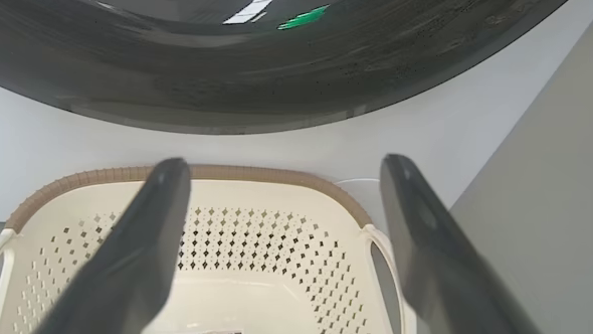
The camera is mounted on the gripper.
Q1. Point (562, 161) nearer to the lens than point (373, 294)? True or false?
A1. false

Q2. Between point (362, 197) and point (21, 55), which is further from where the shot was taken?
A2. point (362, 197)

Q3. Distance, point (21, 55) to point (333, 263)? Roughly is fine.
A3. ~0.32 meters

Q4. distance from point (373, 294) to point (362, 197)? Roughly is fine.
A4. ~0.11 meters

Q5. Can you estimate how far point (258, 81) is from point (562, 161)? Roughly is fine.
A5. ~0.63 meters

